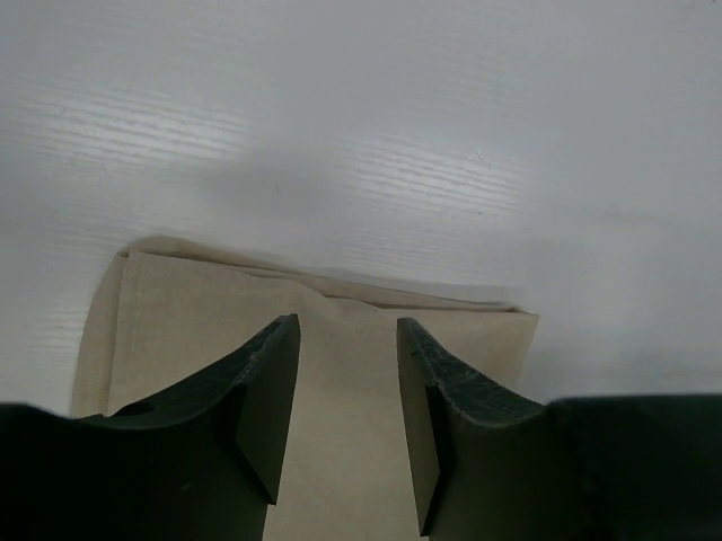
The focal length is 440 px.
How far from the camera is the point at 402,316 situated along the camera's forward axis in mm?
273

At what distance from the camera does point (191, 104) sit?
0.220 m

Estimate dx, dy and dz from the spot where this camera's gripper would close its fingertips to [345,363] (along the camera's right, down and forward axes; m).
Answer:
(-0.005, 0.037, 0.121)

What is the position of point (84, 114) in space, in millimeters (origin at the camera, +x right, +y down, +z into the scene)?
(-134, -78, 209)

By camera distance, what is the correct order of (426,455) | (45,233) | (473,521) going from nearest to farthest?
(473,521)
(426,455)
(45,233)

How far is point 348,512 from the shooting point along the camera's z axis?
11.56 inches

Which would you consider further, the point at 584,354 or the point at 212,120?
the point at 584,354

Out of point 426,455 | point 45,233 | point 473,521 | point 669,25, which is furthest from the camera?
point 669,25

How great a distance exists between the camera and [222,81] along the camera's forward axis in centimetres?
22.1

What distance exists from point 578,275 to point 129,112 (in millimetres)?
286

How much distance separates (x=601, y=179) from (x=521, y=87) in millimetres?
84

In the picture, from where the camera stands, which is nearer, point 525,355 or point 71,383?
point 71,383

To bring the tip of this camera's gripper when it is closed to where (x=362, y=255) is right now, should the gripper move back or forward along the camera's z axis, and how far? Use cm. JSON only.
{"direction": "forward", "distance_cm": 10.9}

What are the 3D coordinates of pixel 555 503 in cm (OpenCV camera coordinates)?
(1.5, 1.8, 3.5)

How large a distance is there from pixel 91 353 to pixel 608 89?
1.121 ft

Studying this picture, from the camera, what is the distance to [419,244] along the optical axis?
0.266 meters

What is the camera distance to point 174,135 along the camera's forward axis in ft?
0.725

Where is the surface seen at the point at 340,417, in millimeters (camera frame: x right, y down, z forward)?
(-15, 88, 277)

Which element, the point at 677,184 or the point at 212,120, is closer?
the point at 212,120

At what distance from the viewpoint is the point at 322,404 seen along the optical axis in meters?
0.272

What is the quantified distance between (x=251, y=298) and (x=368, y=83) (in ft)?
0.441

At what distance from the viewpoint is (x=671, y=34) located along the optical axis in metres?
0.280

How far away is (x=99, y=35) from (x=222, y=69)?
56 mm

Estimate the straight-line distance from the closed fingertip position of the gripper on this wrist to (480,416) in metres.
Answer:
0.086

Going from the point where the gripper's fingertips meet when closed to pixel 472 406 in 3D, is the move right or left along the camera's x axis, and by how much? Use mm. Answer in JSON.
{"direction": "right", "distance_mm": 24}

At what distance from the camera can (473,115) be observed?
0.257 m

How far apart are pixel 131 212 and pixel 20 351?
91 millimetres
